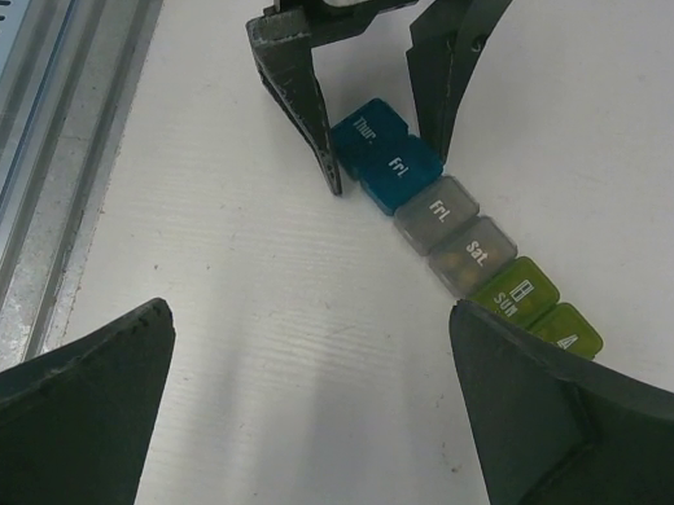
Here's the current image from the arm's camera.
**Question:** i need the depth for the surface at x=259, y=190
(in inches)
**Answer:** Roughly 11.3in.

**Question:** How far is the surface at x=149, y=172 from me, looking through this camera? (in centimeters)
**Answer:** The depth is 29.0cm.

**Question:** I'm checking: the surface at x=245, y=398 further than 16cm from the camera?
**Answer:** yes

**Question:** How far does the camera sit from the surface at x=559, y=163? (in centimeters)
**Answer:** It's roughly 29.7cm from the lens.

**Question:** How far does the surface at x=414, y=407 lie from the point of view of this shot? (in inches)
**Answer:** Maybe 10.2in.

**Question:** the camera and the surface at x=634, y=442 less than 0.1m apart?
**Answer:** yes

